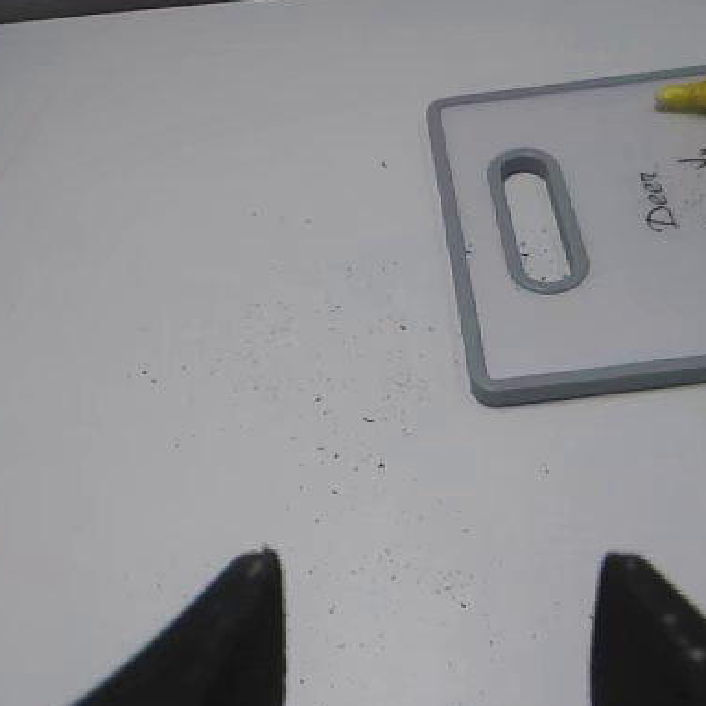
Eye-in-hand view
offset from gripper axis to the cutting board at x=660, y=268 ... Right 11.4cm, down 3.3cm.
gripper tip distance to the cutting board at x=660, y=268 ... 36.0cm.
